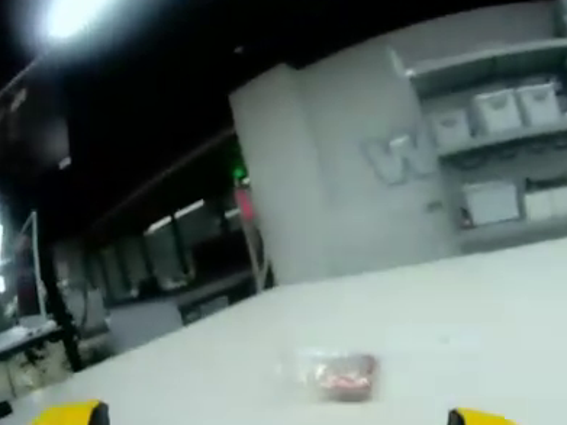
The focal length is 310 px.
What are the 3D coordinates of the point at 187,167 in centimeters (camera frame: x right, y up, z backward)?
(-126.1, 63.1, -394.1)

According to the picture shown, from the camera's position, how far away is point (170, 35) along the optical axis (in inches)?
91.10

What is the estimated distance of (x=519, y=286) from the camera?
406 millimetres

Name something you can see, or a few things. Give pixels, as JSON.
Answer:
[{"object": "small clear resealable bag", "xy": [341, 376]}]

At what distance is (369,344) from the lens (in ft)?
1.268

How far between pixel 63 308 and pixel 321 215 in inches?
98.83

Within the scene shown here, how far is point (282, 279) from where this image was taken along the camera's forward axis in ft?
10.418

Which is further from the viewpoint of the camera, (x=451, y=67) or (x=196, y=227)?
(x=196, y=227)

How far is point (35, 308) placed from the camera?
19.09 inches

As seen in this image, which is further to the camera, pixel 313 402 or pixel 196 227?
pixel 196 227

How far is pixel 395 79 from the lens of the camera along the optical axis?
2.506 m

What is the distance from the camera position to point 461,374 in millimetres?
233

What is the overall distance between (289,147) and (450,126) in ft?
5.333

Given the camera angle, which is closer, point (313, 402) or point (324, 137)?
point (313, 402)

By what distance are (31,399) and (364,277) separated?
3.145 feet

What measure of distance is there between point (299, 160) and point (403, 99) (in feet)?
3.892

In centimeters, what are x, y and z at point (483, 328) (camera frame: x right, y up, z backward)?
(26.2, -13.6, -31.3)

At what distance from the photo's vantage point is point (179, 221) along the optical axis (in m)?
3.998
